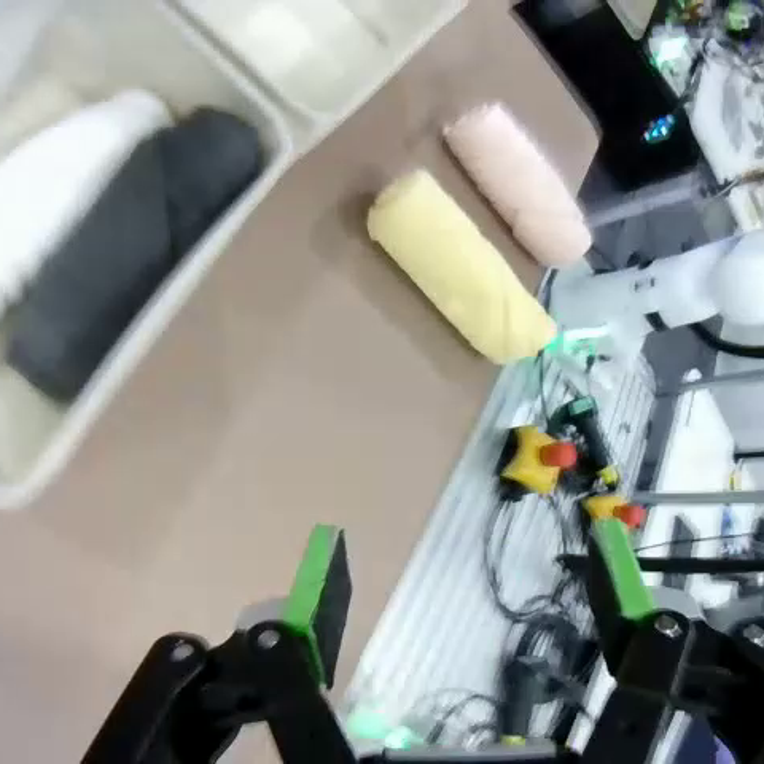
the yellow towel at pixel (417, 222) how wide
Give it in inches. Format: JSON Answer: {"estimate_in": 3.1}
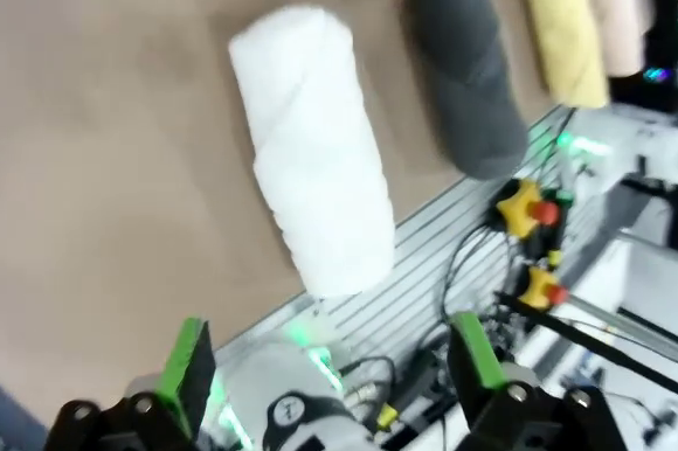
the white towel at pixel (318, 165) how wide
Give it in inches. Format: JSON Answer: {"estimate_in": 3.3}
